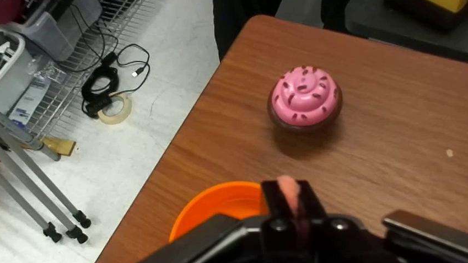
| required jaw opening for the pink-topped cupcake near [305, 103] | 47 millimeters |
| the pink-topped cupcake near [305, 103] depth estimate | 261 millimeters |
